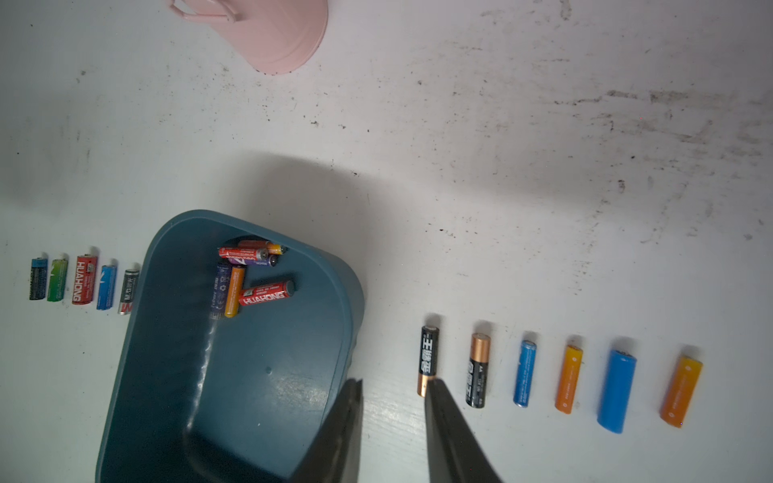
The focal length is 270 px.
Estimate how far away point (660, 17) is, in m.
0.192
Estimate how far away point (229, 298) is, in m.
0.244
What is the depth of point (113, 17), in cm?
28.7
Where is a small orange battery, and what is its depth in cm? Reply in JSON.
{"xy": [237, 274], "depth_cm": 24.4}
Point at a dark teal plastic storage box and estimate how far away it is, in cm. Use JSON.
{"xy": [226, 389], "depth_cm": 25.3}
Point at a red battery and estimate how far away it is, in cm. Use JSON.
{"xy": [87, 262], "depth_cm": 28.5}
